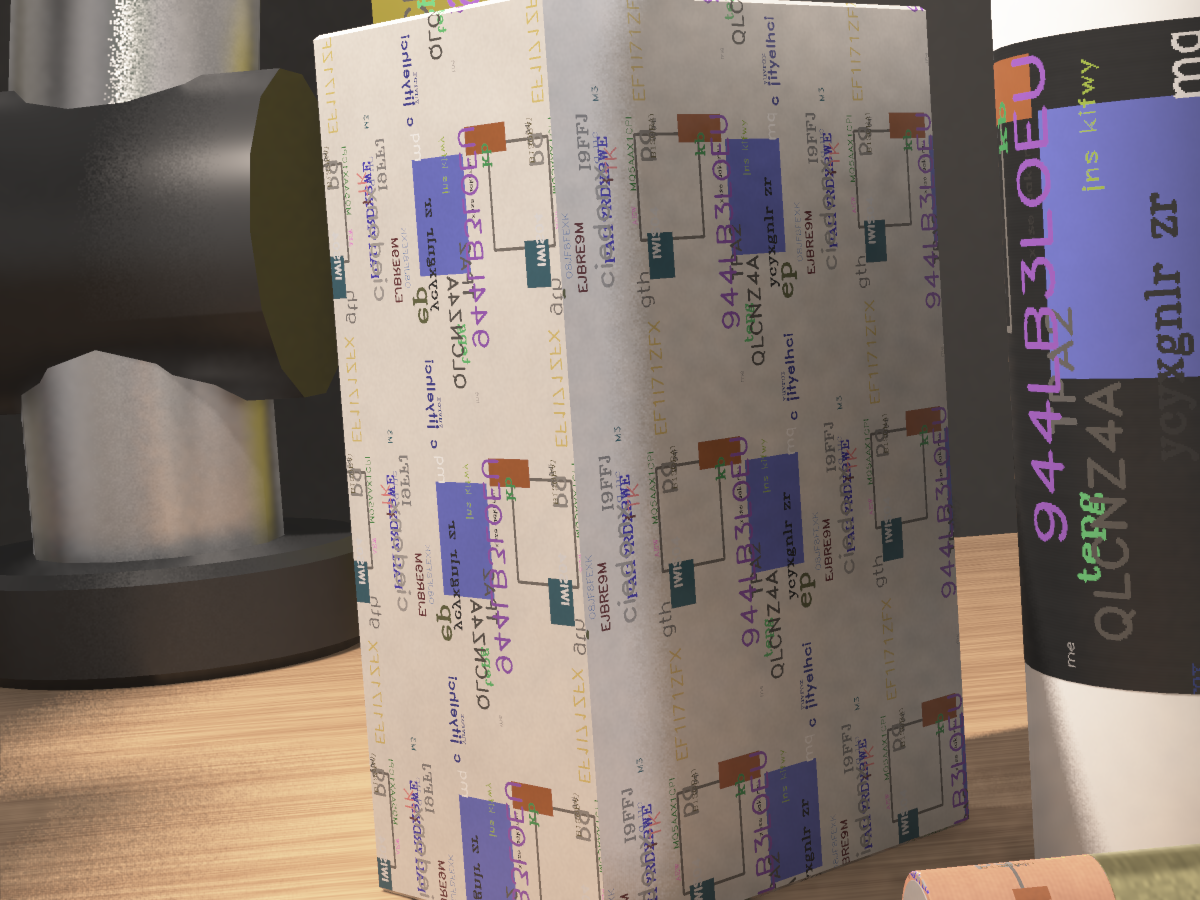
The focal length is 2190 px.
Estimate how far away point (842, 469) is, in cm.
41.4
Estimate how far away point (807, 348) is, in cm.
40.7
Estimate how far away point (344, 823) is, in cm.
47.6
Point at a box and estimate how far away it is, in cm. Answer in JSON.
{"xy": [644, 443], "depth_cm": 37.9}
